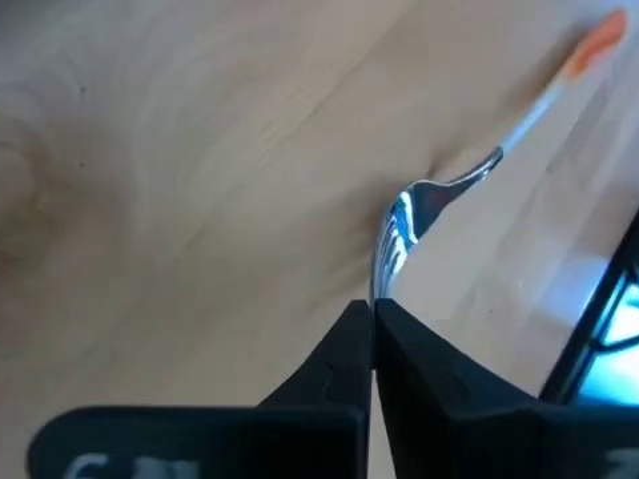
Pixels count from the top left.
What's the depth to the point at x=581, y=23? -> Around 18.6 centimeters.
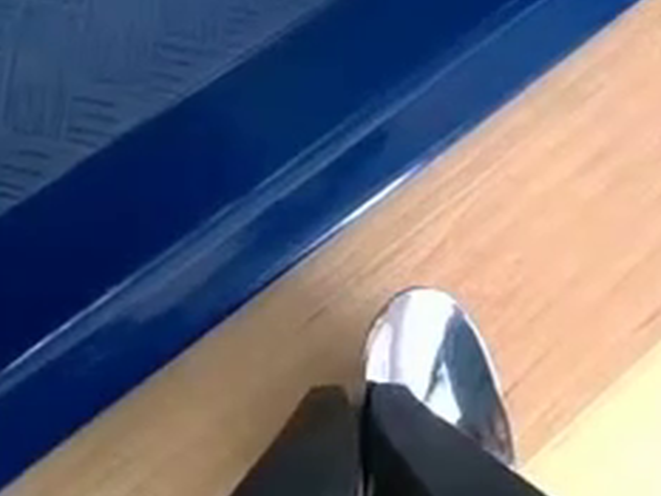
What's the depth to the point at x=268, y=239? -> Around 11.0 centimeters.
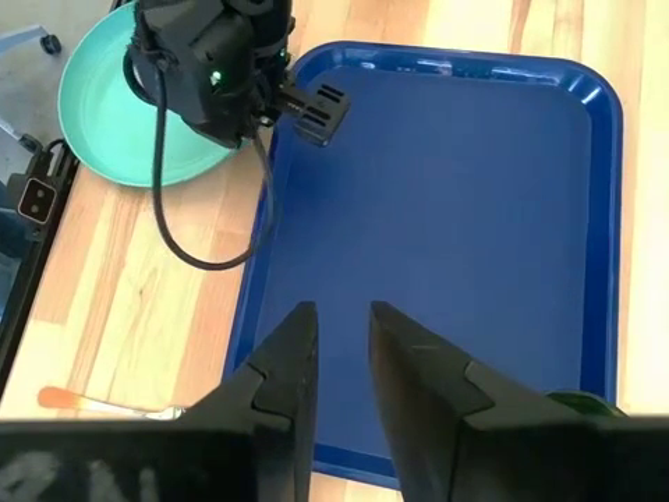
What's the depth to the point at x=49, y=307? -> Around 47.5 centimeters.
